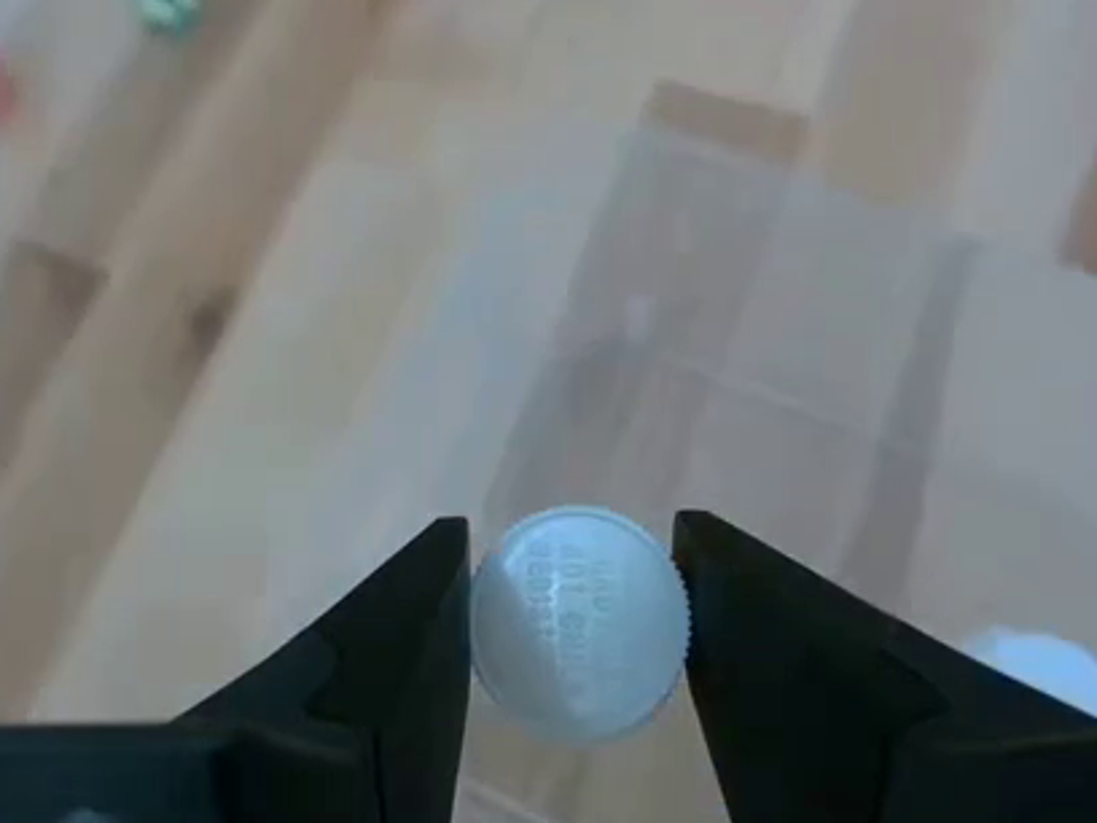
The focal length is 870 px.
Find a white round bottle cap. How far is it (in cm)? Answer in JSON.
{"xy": [579, 611], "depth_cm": 9.7}
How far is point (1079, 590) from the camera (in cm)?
20.6
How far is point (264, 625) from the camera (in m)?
0.23
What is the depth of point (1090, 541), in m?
0.21
